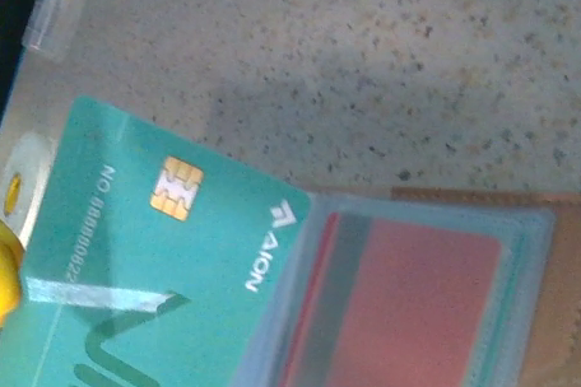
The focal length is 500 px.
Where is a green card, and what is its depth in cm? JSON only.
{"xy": [161, 241], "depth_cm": 10.1}
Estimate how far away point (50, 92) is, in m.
0.471
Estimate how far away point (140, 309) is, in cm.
10.5
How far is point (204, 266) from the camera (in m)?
0.100
